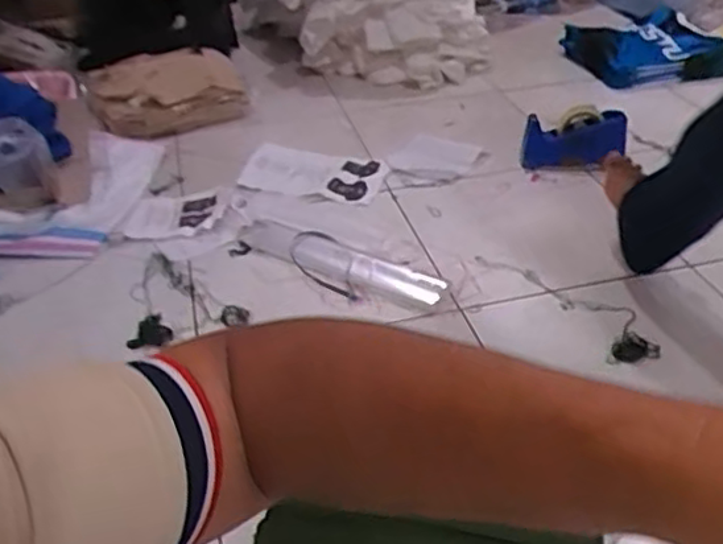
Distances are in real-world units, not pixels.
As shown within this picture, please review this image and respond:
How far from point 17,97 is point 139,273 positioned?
1.647 feet

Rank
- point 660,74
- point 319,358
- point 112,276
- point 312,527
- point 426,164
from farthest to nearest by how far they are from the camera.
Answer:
point 660,74
point 426,164
point 112,276
point 312,527
point 319,358

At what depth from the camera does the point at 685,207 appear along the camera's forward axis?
3.580 feet

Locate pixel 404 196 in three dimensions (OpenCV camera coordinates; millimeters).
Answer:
(84, -148, 1464)

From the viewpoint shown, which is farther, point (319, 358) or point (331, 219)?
point (331, 219)

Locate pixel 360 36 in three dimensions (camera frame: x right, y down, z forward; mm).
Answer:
(-2, -579, 1848)

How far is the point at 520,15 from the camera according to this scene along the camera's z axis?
7.662ft

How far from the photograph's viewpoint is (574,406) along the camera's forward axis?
210 millimetres

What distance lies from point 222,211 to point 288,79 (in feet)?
2.500

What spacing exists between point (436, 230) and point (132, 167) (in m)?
0.641

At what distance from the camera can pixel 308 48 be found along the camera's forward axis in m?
1.936

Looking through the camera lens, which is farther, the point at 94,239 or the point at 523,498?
the point at 94,239

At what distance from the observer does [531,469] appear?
21.5cm

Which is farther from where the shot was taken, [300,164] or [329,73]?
[329,73]

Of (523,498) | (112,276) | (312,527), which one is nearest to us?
(523,498)

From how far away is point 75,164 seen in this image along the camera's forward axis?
1.504 m

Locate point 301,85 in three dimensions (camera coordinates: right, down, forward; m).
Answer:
(-0.158, -0.491, 1.976)

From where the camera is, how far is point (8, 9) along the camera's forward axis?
2.073 metres

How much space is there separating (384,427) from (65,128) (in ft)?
4.782

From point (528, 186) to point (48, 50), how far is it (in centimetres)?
133.3

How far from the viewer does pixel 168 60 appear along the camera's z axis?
5.705ft

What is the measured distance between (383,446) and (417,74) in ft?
5.619

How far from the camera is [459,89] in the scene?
1872 mm
